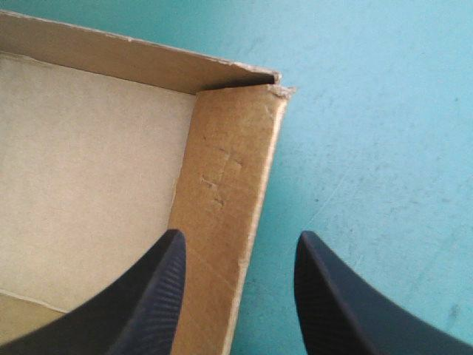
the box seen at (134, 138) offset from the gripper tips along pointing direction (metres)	0.152
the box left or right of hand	left
